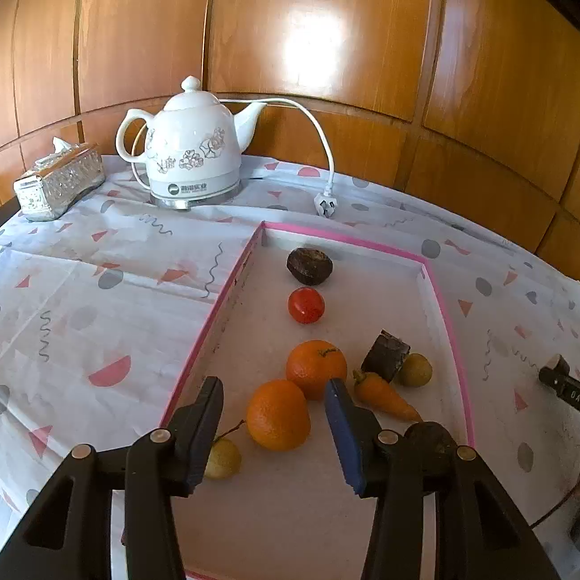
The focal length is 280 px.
Can the hand, opened 1.4 centimetres, get around the orange at 278,416?
=> No.
Ignore everything else; how wide is the tomato (cm)?
=> 3 centimetres.
I'm trying to figure out if the tomato or the white teapot is closer to the camera. Which?
=> The tomato.
Tell me the distance between the tomato at 305,304 and the white teapot at 196,142. Give it in cm.
=> 26 centimetres.
Length of the straight line joining the small carrot at 372,389 and the orange at 278,416 (cm)?
=> 7 centimetres.
